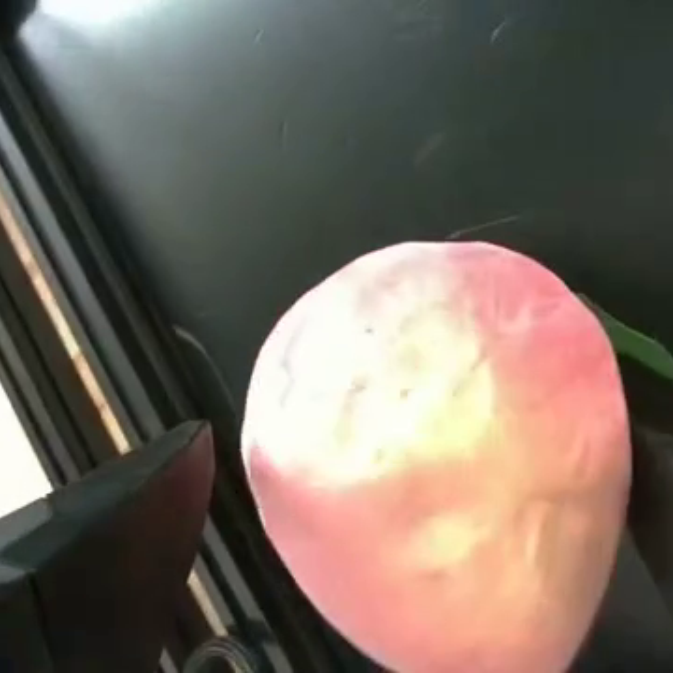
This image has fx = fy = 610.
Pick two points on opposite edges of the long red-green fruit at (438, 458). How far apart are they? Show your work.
True span ≈ 6.2 cm
Opposite edges: (243, 458), (629, 458)
Span in the image = 629 − 243 = 386 px
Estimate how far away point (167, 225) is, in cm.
19.6
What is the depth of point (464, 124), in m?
0.143
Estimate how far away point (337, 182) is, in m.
0.162
